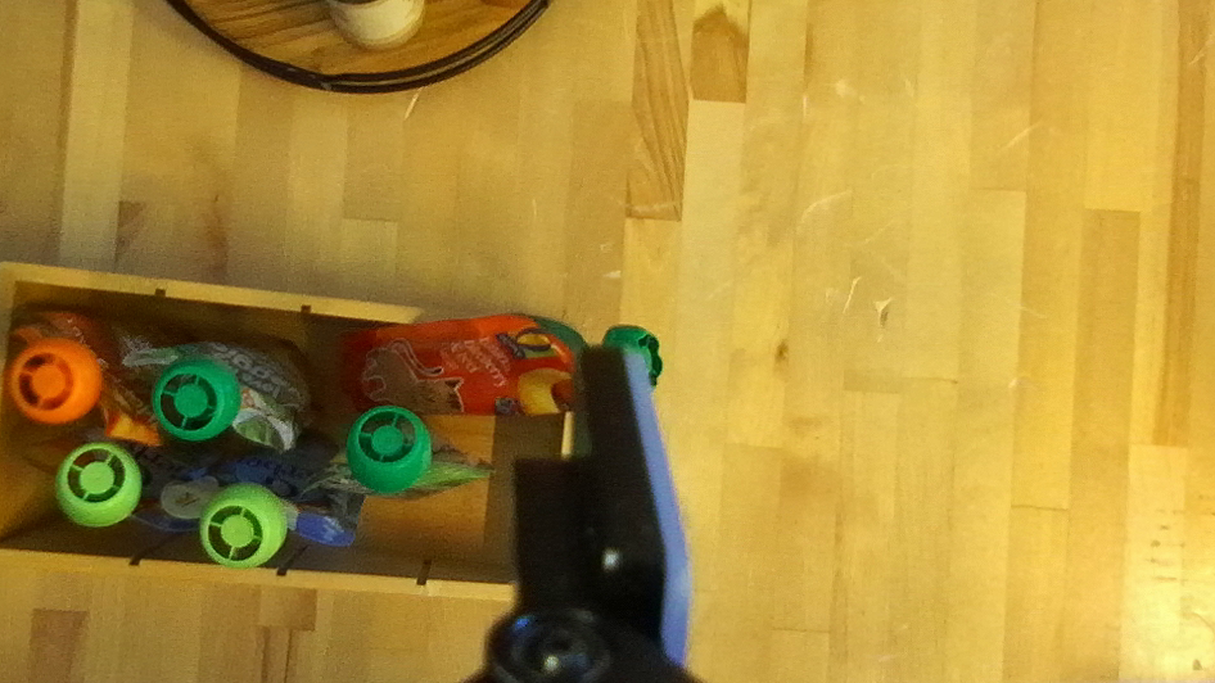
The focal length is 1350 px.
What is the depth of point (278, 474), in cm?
55.2
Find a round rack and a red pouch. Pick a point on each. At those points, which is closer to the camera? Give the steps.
Round rack: pixel (333, 76), depth ≈ 65.0 cm
Red pouch: pixel (461, 358), depth ≈ 58.6 cm
Comparison: 58.6 < 65.0
Closer: red pouch
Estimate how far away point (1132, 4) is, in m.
0.669
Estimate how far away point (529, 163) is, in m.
0.673
